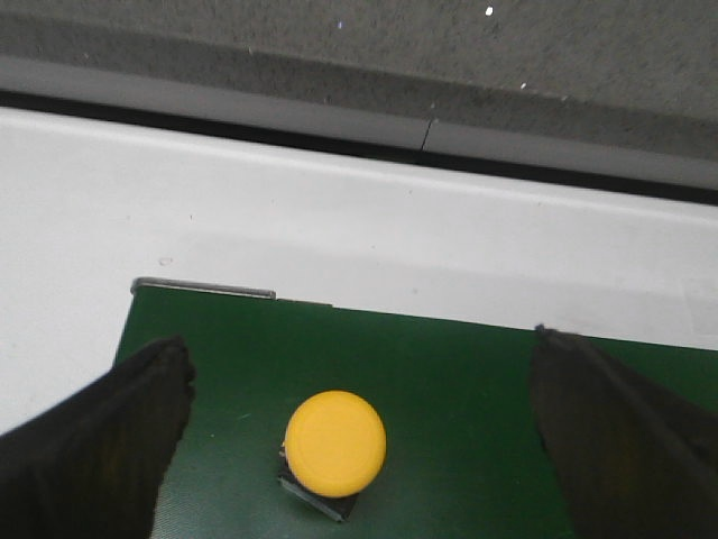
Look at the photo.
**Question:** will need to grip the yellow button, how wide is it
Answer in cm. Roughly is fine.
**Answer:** 4

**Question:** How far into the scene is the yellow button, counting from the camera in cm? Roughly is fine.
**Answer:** 21

